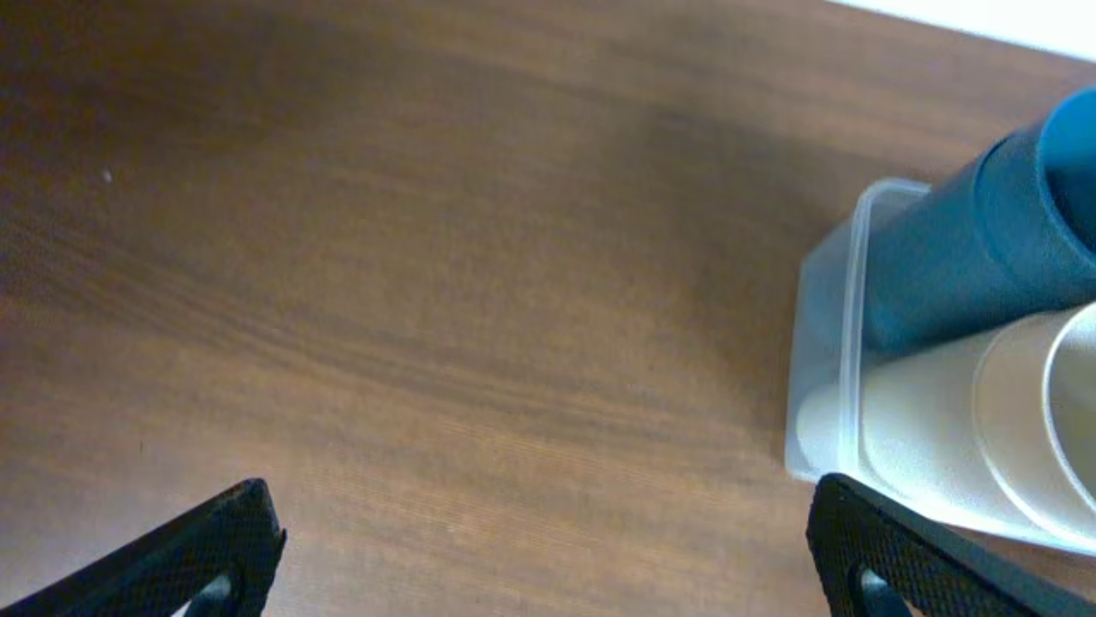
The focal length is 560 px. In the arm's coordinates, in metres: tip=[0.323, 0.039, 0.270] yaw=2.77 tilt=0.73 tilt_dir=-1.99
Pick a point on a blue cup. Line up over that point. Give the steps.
Blue cup: at (983, 256)
Going straight down, the gripper lands at: (528, 477)
Gap right in the image ≈ 0.195 m
Gap up in the image ≈ 0.096 m
Image right, in the arm's axes = (cos(yaw), sin(yaw)) = (cos(2.77), sin(2.77)) = (-0.932, 0.363)
Image up, in the arm's axes = (-sin(yaw), cos(yaw)) = (-0.363, -0.932)
Move = gap right × image right + gap up × image up = 0.195 × (-0.932, 0.363) + 0.096 × (-0.363, -0.932) = (-0.217, -0.019) m
Target = tip + move = (0.323, 0.039) + (-0.217, -0.019) = (0.106, 0.020) m
Distance to move = √((-0.217)² + (-0.019)²) = 0.218 m
Already lined up (within 0.02 m)? 0.218 ≥ 0.02, so no
